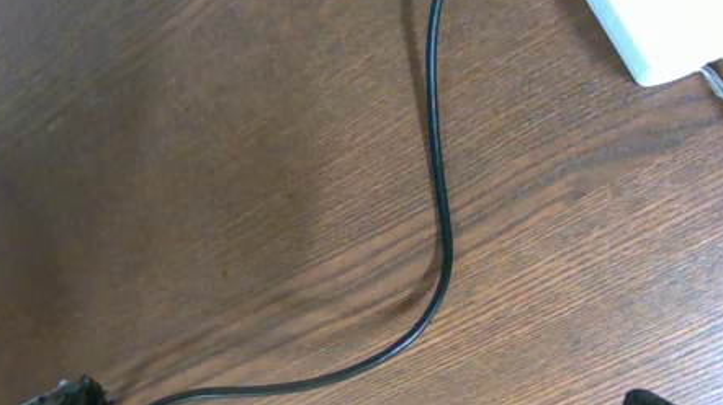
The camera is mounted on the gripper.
Is the spot at column 59, row 139 in excess of 100 millimeters from the lens?
=> Yes.
Where along the depth axis is the spot at column 298, row 31, counting from the camera? Use a full sentence.
=> From the lens, the spot at column 298, row 31 is about 265 millimeters away.
Judge whether the spot at column 532, row 366 lies more than 90 millimeters away from the camera.
=> Yes.
The spot at column 13, row 206 and the spot at column 354, row 177: which of them is farther from the lens? Use a full sentence.
=> For the spot at column 13, row 206 versus the spot at column 354, row 177, the deeper object is the spot at column 13, row 206.
Measure the straight-line distance from the spot at column 458, row 249 to the spot at column 532, row 366. Use a full sentence.
=> A straight line from the spot at column 458, row 249 to the spot at column 532, row 366 would be 60 millimeters long.
